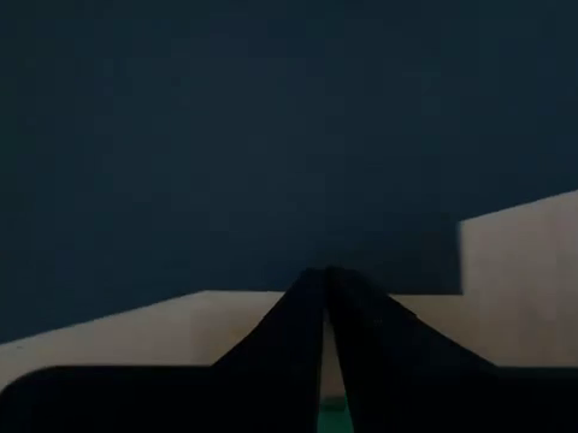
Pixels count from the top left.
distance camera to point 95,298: 12.7 cm
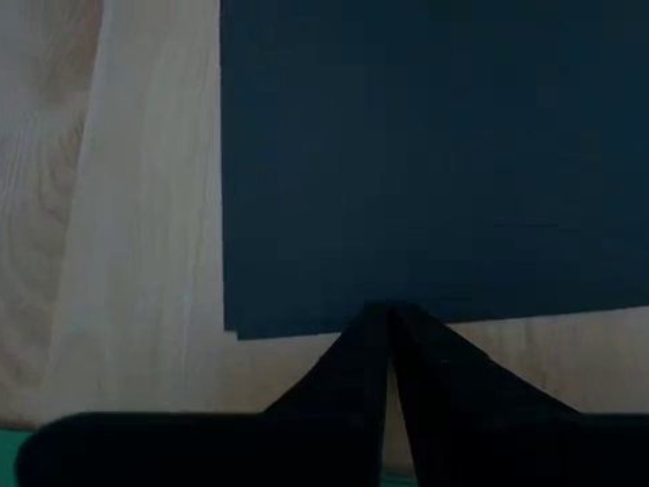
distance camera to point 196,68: 13.2 cm
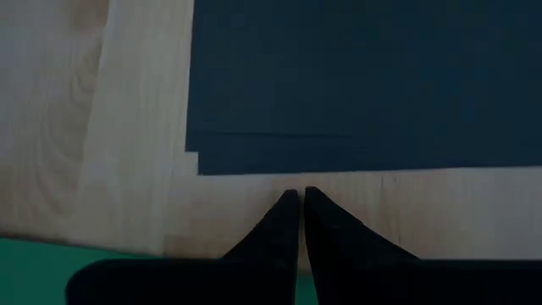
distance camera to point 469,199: 10.6 cm
